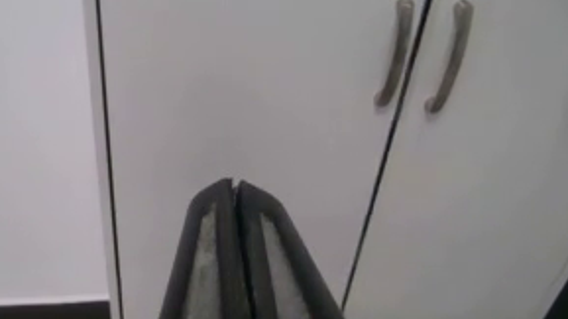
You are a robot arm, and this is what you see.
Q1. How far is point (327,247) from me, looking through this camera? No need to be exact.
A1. 61 cm

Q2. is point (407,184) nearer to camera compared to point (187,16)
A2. nope

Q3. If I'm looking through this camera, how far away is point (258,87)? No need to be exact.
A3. 49 cm

